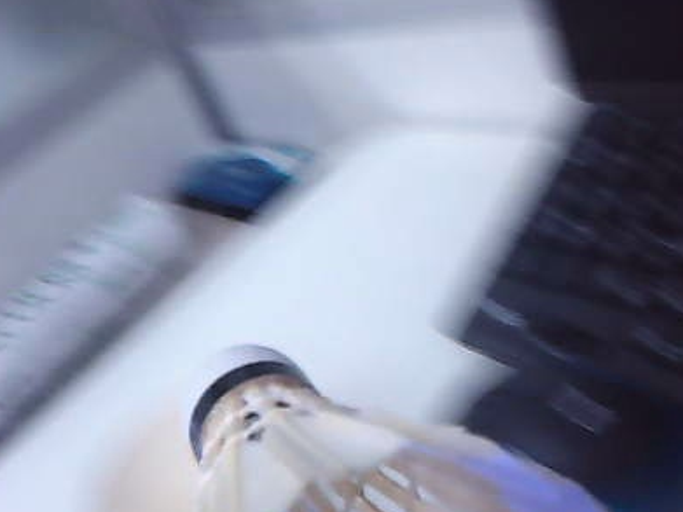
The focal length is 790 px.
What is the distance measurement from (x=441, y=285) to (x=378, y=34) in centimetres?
20.3

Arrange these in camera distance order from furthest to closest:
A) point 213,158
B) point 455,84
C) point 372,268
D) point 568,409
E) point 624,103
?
point 213,158, point 455,84, point 372,268, point 624,103, point 568,409

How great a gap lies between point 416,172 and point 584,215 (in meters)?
0.180

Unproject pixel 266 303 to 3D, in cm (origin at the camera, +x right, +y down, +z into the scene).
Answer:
(-4.5, 2.8, 46.9)

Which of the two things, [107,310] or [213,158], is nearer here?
[107,310]

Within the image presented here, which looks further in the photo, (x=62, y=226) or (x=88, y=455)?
(x=62, y=226)

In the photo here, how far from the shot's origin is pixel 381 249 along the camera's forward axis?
1.536 feet

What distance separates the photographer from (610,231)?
13.49 inches

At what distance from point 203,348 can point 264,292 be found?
0.052 metres

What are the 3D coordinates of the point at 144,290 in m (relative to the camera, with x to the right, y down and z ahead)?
(-0.154, 0.027, 0.611)

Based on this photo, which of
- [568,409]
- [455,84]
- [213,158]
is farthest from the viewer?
[213,158]

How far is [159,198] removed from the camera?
72.7 cm

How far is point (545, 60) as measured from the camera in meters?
0.457

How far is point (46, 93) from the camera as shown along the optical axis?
63.9 centimetres

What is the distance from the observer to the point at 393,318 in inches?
16.29

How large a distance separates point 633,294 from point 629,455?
75 millimetres

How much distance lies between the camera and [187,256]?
0.643 m

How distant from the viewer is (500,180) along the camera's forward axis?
1.566 ft

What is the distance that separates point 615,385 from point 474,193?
0.697 feet

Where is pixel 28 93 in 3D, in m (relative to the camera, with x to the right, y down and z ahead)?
(-0.255, -0.133, 0.629)

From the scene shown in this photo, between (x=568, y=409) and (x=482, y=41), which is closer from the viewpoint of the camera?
(x=568, y=409)

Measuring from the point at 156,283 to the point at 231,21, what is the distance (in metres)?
0.221

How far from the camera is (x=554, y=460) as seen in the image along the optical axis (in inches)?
10.71
